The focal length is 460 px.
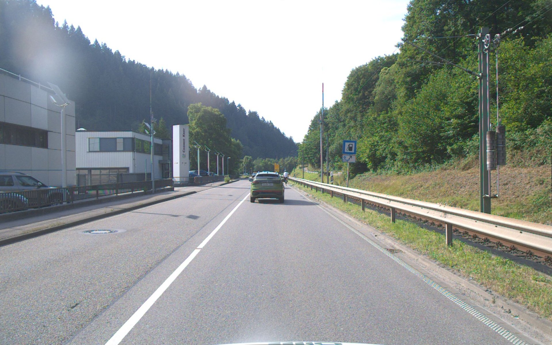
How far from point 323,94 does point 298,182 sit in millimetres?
24009

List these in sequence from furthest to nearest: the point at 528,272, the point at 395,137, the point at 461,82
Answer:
the point at 395,137 → the point at 461,82 → the point at 528,272

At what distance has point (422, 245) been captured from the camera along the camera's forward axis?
29.7 ft

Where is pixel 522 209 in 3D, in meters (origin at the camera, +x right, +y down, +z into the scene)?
(10.43, 1.65, 19.98)

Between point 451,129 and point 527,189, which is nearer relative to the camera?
point 527,189

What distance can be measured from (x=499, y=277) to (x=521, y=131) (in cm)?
2468

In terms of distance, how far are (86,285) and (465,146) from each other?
1279 inches

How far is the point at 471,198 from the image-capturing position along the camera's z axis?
81.2 feet

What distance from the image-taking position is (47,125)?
107ft

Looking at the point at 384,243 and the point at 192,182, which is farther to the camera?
the point at 192,182

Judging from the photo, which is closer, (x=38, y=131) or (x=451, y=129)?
(x=38, y=131)

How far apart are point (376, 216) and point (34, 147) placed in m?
26.5

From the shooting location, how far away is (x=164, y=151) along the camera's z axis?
243 feet

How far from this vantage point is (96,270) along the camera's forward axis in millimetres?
6998

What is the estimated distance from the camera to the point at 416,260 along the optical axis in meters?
8.30

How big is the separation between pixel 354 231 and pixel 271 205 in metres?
9.31

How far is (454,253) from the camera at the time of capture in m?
8.12

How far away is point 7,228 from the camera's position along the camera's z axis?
1168 cm

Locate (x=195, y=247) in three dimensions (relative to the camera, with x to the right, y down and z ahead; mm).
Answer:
(-1680, 1464, 9220)

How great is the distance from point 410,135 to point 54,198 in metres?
32.3

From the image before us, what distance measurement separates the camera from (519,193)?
2251 centimetres

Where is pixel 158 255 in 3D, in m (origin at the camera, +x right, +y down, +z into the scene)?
(-2.24, 1.50, 8.53)

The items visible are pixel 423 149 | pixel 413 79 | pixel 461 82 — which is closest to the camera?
pixel 461 82
